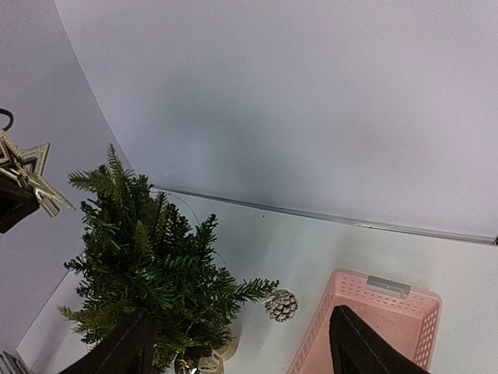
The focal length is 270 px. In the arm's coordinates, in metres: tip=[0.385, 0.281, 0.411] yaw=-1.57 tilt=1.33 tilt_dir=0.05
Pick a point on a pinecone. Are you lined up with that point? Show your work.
Pinecone: at (281, 307)
Where the gripper would land, going straight down: below the image
Gap right in the image ~ 0.002 m
Gap up in the image ~ 0.100 m
Image right, in the arm's axes = (cos(yaw), sin(yaw)) = (cos(-1.57), sin(-1.57)) = (0.001, -1.000)
Image up, in the arm's axes = (-sin(yaw), cos(yaw)) = (1.000, 0.001)
Move = gap right * image right + gap up * image up = 0.002 * (0.001, -1.000) + 0.100 * (1.000, 0.001) = (0.100, -0.002) m
Target = tip + move = (0.385, 0.281) + (0.100, -0.002) = (0.485, 0.279) m
Distance to move = sqrt(0.100**2 + (-0.002)**2) = 0.100 m
Lined up (within 0.02 m)? 0.100 >= 0.02, so no
